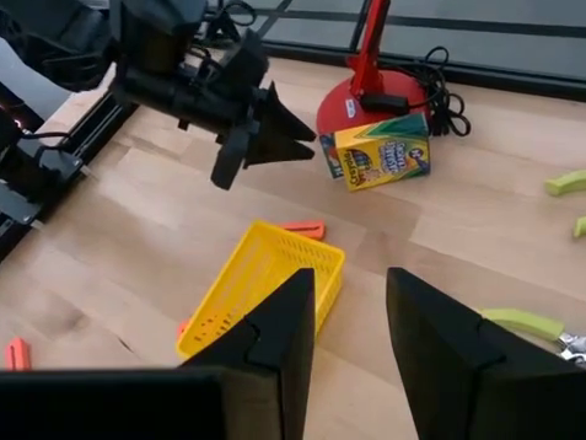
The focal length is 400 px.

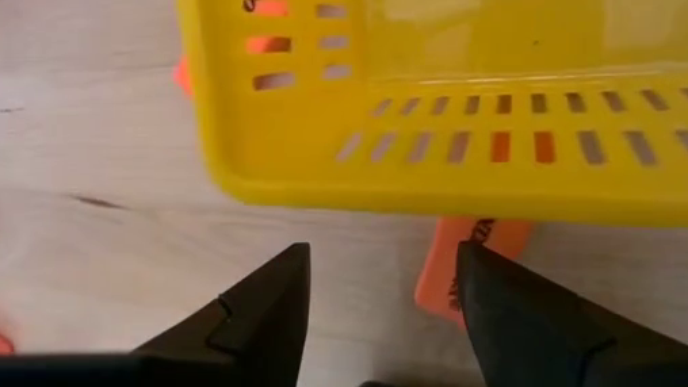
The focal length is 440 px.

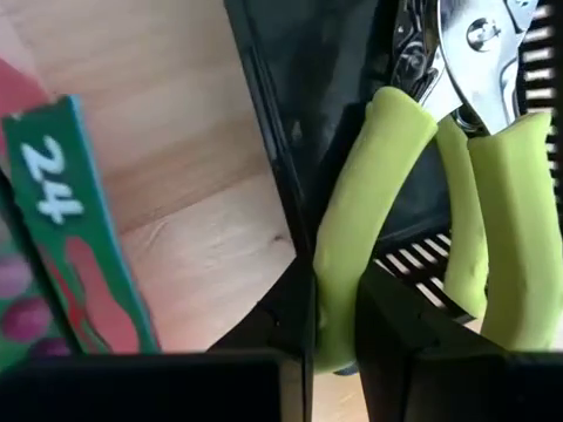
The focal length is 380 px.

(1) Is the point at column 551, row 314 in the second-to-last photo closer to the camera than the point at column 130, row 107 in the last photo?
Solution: Yes.
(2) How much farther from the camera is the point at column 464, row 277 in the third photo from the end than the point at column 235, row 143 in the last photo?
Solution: 9.0 inches.
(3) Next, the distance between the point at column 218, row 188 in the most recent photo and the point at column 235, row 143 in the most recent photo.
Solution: 0.8 inches.
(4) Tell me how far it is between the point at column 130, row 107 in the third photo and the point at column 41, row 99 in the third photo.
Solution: 1.1 inches.
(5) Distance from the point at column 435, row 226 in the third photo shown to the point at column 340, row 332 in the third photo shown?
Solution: 4.6 inches.
